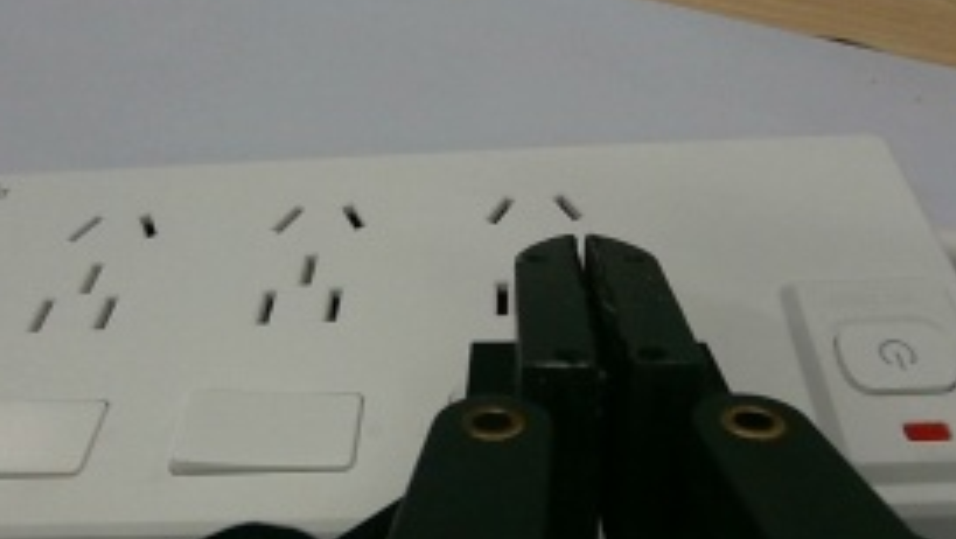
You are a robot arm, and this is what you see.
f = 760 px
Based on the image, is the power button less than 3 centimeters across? yep
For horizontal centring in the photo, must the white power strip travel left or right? right
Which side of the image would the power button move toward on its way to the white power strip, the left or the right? left
